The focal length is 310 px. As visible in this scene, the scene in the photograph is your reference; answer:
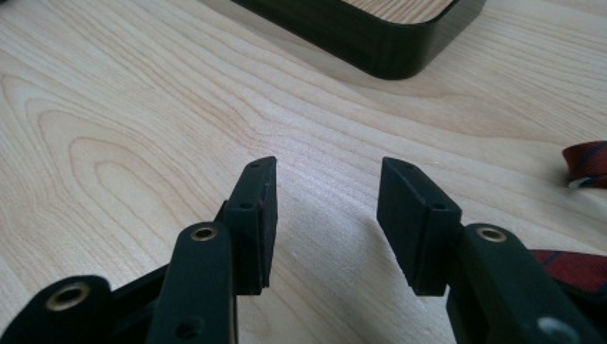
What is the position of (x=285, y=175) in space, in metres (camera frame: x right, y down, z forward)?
(-0.007, 0.002, 0.130)

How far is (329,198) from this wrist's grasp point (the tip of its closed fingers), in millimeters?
12

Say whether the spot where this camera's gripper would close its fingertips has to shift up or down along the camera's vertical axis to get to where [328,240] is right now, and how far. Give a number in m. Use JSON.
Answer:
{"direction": "down", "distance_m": 0.019}

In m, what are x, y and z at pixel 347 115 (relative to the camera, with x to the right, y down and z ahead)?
(0.020, -0.026, 0.144)

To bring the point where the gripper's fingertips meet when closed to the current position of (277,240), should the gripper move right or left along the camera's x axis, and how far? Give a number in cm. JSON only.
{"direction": "left", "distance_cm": 1.8}

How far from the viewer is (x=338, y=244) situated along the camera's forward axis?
0.114m

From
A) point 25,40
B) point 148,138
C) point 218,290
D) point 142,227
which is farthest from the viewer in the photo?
point 25,40

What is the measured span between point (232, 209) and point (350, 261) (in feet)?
0.186

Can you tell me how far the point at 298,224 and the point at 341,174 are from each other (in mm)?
28

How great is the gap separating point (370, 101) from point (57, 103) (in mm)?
158

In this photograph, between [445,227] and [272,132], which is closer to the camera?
[445,227]

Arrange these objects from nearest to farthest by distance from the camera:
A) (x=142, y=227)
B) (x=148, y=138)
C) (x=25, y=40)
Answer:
1. (x=142, y=227)
2. (x=148, y=138)
3. (x=25, y=40)

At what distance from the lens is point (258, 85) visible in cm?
15.8

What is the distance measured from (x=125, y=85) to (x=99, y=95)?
0.014 metres

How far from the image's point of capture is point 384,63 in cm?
14.6

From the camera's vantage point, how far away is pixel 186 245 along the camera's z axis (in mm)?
64

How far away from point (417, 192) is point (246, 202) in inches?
1.63

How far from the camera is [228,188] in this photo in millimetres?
128

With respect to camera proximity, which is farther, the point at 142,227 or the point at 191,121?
the point at 191,121

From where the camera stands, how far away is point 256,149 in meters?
0.137

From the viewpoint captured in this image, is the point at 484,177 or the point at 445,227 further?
the point at 484,177

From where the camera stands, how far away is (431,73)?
0.155 meters

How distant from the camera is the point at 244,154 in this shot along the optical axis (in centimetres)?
13.7

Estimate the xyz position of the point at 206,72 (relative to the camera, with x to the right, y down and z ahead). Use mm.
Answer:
(-51, -53, 165)

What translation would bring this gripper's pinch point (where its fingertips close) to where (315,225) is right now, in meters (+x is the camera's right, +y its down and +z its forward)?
(-0.004, 0.014, 0.006)

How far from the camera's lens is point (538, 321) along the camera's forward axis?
4.6cm
